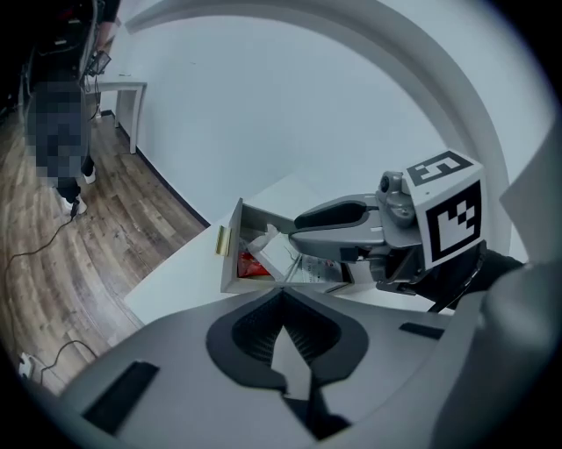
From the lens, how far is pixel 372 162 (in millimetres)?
436

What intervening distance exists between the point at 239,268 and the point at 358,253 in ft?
0.464

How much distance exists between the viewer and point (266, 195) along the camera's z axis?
1.065 ft

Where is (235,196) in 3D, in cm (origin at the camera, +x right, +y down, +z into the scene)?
(-26.7, -16.0, 74.3)

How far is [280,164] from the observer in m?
0.568

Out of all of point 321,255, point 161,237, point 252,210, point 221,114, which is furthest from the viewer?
point 161,237

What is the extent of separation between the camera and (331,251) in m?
0.127

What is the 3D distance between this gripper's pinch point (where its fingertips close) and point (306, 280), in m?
0.105

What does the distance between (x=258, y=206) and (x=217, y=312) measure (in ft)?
0.760

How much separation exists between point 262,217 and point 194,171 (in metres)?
0.863

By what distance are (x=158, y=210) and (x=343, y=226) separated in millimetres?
1257

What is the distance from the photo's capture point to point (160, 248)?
2.327 feet

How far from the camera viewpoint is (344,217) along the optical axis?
16.8 centimetres

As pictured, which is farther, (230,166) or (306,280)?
(230,166)

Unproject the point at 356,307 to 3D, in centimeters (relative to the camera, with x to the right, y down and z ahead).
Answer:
(4.5, 5.0, 6.6)

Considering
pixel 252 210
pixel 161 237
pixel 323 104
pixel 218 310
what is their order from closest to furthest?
pixel 218 310, pixel 252 210, pixel 323 104, pixel 161 237

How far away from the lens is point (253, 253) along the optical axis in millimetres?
179

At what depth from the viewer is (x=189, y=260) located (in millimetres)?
140

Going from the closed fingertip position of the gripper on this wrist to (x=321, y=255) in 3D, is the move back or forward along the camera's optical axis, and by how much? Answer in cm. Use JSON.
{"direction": "forward", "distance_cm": 2.5}

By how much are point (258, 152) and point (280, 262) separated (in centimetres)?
55.9

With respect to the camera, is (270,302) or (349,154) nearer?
(270,302)

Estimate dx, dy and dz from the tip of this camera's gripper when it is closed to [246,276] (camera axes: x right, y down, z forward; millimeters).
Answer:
(-54, 15, 54)

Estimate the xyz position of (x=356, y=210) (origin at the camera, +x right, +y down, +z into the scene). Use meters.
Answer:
(0.095, -0.018, 0.154)

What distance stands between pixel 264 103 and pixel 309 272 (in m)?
0.656

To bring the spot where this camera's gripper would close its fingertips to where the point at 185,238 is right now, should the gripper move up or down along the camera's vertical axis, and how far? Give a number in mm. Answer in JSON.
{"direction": "down", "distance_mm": 57}

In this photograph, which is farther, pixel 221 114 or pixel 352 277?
pixel 221 114

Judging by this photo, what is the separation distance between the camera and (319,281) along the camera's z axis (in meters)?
0.207
